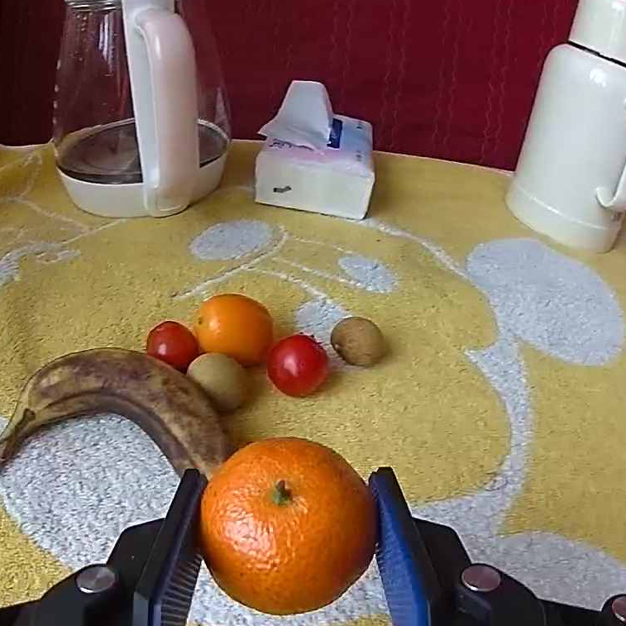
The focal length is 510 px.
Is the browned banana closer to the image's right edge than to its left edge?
no
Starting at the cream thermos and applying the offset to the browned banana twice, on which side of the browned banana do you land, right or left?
left
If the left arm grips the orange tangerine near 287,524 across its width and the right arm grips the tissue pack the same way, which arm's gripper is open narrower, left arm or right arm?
left arm
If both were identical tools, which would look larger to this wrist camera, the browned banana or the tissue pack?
the browned banana
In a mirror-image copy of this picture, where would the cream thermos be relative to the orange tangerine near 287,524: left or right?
left
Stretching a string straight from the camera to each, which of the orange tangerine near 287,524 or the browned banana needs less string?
the orange tangerine
